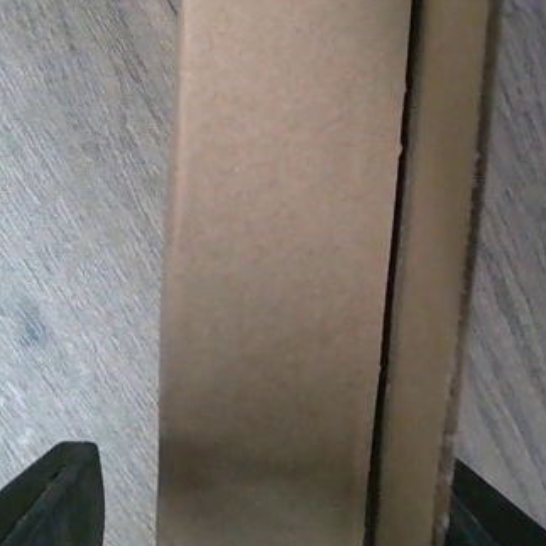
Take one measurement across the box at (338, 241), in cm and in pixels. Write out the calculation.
True size ≈ 3.4 cm
Edges: (168, 231), (467, 249)
Size in pixels = √((467 − 168)² + (249 − 231)²) = 300 px
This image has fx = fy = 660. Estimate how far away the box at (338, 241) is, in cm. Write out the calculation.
Depth = focal length × true size / size in pixels = 660 × 3.4 / 300 = 7.5 cm
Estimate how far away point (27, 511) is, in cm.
7.3
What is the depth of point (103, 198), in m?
0.215
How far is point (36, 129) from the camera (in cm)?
20.8
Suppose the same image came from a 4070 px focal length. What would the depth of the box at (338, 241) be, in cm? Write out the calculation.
Depth = focal length × true size / size in pixels = 4070 × 3.4 / 300 = 46.1 cm
